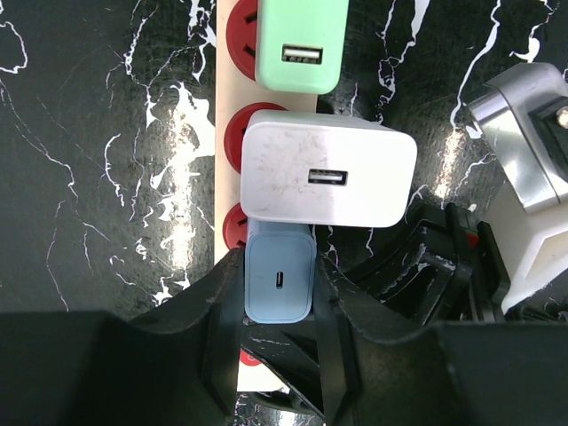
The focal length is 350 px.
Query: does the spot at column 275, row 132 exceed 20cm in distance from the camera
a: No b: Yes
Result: a
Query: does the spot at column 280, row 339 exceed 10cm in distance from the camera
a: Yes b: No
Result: a
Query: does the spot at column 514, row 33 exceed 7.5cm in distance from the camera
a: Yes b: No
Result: a
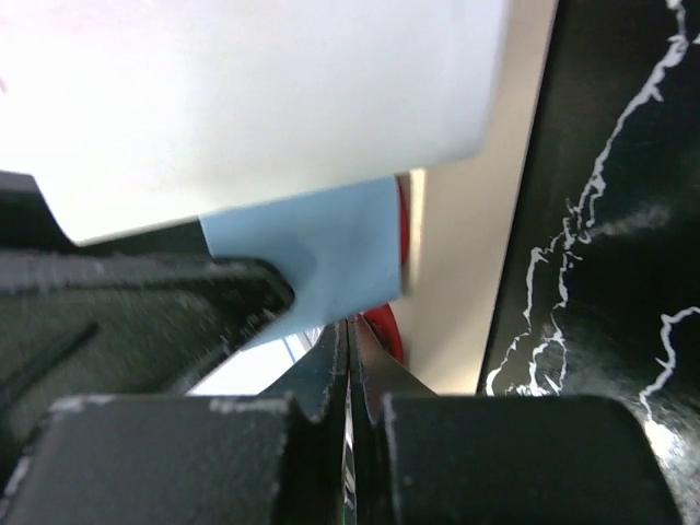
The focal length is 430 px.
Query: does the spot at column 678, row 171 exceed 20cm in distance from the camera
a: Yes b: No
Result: b
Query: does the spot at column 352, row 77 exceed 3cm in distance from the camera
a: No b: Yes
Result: b
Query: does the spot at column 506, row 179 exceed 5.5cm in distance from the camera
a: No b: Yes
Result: b
